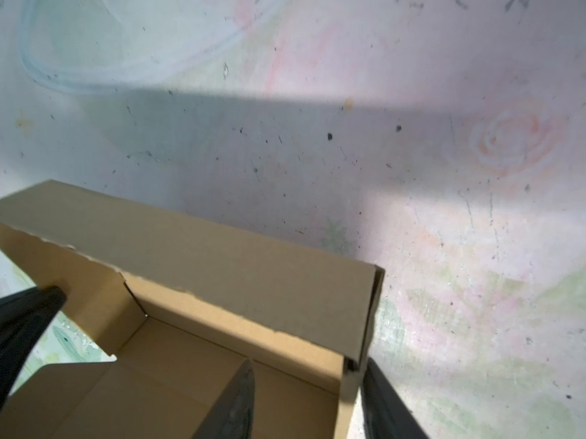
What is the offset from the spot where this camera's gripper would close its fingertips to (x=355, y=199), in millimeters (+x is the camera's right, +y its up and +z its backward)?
(38, 66, -69)

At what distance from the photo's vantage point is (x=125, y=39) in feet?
0.63

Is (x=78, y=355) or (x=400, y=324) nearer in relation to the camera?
(x=400, y=324)

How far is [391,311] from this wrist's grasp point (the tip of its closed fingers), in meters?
0.10

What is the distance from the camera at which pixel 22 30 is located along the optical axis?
8.72 inches

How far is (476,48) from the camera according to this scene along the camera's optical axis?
0.417 ft

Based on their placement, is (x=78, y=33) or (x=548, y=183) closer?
(x=548, y=183)

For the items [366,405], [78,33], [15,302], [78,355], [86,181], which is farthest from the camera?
[78,355]

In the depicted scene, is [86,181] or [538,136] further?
[86,181]

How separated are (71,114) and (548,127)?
13.32 inches

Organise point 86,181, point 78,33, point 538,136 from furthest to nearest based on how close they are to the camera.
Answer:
1. point 86,181
2. point 78,33
3. point 538,136

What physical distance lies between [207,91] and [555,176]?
0.21 m

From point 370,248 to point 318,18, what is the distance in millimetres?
134

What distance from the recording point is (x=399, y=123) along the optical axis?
145 mm

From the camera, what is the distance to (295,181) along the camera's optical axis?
6.76 inches

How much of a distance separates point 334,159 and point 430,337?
0.13m

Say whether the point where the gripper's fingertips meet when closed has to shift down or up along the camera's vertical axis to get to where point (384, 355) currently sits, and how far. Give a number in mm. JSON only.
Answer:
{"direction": "down", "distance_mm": 40}

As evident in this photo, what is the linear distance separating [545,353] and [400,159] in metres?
0.14

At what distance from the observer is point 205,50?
174 millimetres

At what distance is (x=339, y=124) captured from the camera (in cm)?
15.5

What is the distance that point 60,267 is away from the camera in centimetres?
16.5

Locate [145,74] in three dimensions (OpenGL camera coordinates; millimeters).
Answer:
(-108, 100, -193)

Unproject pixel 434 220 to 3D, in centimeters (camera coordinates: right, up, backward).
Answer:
(8.7, -0.1, -14.8)

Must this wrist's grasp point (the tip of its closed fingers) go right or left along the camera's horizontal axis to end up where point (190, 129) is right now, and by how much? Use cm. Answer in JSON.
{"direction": "left", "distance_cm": 7.9}

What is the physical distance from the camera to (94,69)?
0.678 ft

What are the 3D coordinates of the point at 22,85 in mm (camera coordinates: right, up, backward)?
(-238, 111, -235)

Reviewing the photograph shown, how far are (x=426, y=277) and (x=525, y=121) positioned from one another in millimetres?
95
